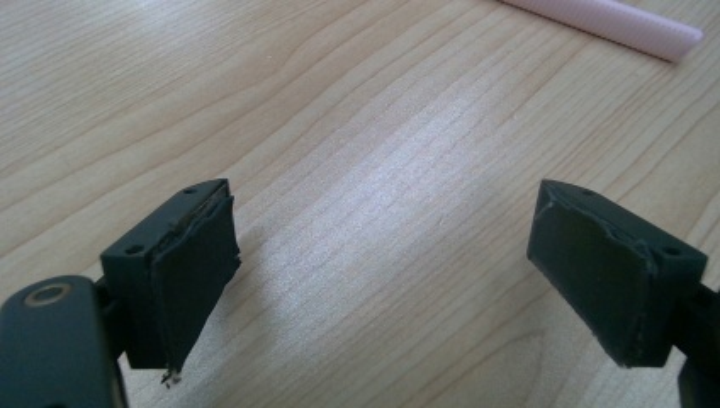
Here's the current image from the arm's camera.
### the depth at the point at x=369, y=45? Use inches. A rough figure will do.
6

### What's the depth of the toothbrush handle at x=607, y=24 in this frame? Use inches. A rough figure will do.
6

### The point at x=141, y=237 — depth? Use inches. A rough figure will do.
3

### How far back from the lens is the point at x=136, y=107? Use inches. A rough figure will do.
5

